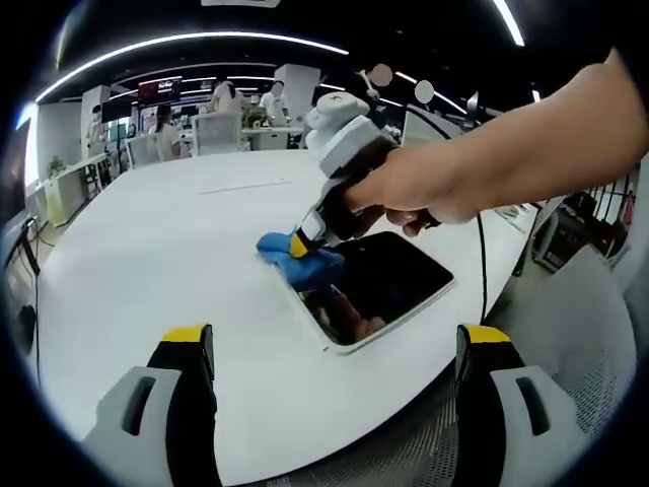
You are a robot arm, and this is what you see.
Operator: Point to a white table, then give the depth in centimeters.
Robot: 183,244, 30.5cm
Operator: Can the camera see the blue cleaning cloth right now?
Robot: yes
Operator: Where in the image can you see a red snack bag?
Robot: no red snack bag visible
